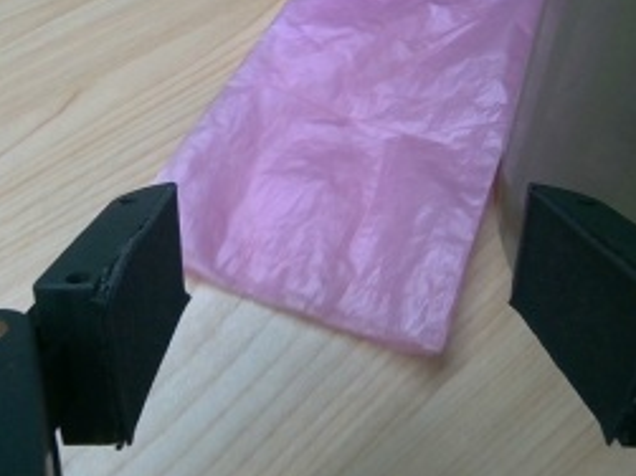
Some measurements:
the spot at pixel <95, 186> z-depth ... 19.6 centimetres
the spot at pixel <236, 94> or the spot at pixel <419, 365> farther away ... the spot at pixel <236, 94>
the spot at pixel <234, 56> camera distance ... 23.3 centimetres
